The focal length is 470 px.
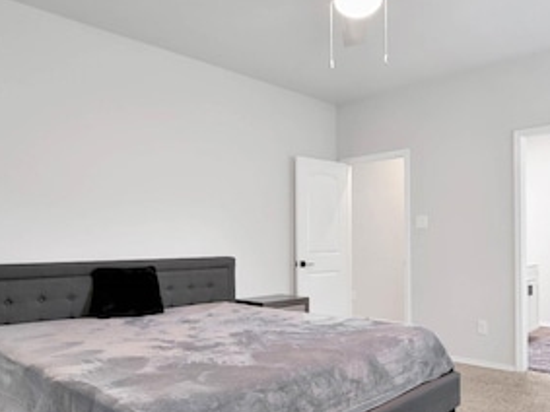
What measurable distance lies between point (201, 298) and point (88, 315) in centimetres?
104

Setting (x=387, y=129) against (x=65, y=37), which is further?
(x=387, y=129)

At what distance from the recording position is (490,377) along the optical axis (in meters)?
3.95

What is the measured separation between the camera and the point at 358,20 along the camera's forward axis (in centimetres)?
265

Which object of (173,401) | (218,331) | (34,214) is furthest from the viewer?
(34,214)

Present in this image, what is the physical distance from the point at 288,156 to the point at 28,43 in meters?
2.68

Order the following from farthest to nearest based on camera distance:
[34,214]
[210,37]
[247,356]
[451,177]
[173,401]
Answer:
[451,177], [210,37], [34,214], [247,356], [173,401]

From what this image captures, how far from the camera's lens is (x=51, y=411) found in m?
1.70

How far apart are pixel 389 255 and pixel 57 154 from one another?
4.11m

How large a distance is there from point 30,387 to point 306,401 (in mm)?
1148

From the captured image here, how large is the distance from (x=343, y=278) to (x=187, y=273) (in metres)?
2.08

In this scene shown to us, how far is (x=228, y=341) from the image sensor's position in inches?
97.0

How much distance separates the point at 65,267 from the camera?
10.8 feet

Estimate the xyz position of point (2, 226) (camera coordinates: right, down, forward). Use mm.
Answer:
(-1809, 151, 3117)

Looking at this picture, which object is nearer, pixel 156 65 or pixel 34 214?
pixel 34 214

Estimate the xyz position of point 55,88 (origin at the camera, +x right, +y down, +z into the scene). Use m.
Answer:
(-1.57, -0.82, 3.44)

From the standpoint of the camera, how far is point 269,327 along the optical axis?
2822 mm

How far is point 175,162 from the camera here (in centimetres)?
414

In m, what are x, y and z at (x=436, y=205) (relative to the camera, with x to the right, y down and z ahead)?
(1.59, 0.02, 4.75)

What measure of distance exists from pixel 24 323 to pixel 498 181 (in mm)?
4010

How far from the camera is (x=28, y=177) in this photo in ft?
10.7

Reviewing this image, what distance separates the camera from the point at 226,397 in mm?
1626

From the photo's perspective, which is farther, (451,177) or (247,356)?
(451,177)
